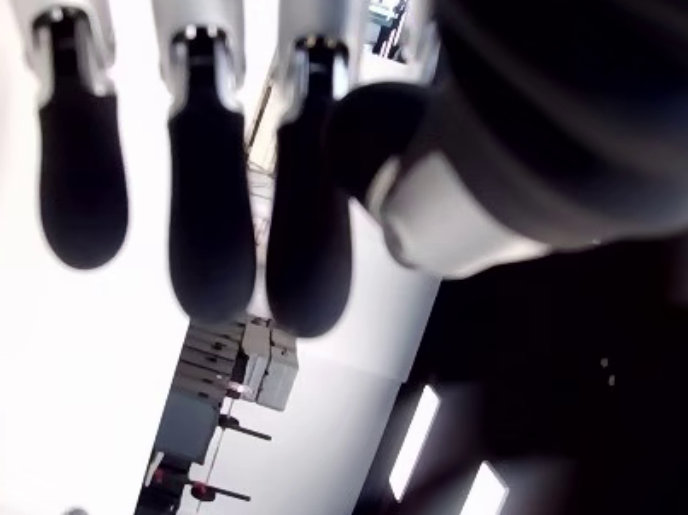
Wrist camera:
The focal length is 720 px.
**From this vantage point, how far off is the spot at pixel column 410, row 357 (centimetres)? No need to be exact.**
402 cm

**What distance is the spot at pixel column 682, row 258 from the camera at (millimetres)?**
2519 mm

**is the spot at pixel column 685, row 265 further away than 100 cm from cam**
Yes

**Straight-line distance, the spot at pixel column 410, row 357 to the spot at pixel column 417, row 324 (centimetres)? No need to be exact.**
19 cm

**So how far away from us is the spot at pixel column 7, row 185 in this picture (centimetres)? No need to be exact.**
14 cm

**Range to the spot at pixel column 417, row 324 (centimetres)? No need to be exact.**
400 cm

